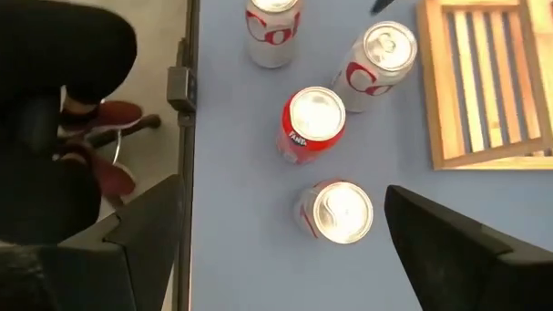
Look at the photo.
Which way in the image, up or down, should the robot move the silver can near column 340, row 210 to put it at the red can near column 312, row 124?
A. up
B. down
A
Which side of the frame must the silver can near column 340, row 210 be shifted toward so it is in line with the gripper?
A. right
B. left
B
Does the gripper have to shift right to be in line with the red can near column 312, row 124, which stays put?
A. No
B. Yes
B
